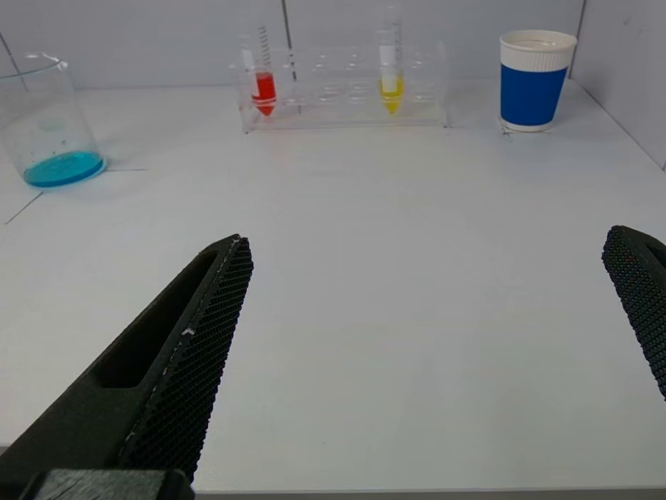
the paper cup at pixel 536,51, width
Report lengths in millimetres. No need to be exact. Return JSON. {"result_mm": 63}
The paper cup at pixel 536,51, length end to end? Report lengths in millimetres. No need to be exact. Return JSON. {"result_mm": 109}
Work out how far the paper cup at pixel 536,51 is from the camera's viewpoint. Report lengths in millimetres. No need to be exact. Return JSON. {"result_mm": 456}
